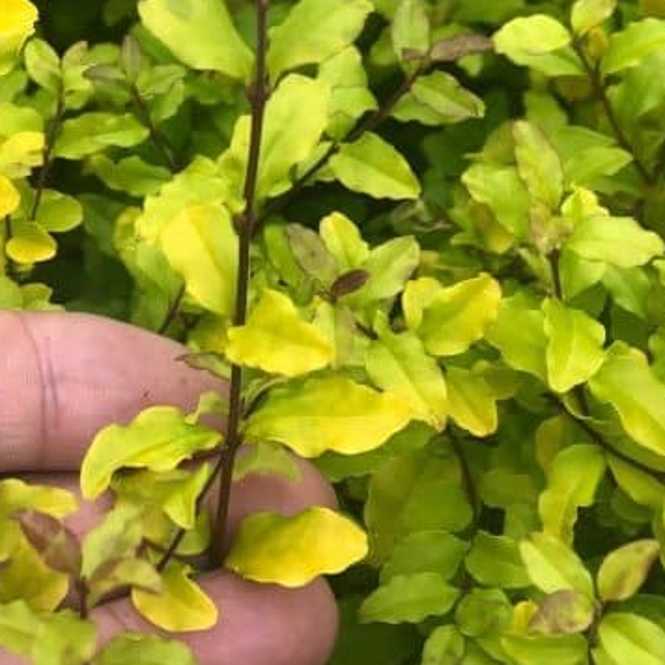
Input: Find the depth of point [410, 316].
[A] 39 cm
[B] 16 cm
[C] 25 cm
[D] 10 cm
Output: [C]
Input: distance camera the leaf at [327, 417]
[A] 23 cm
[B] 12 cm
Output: [A]
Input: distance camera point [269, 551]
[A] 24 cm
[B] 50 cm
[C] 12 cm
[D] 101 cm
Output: [A]
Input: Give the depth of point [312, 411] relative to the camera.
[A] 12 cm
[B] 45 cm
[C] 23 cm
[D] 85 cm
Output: [C]
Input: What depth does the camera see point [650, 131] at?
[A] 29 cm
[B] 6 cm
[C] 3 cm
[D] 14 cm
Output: [A]
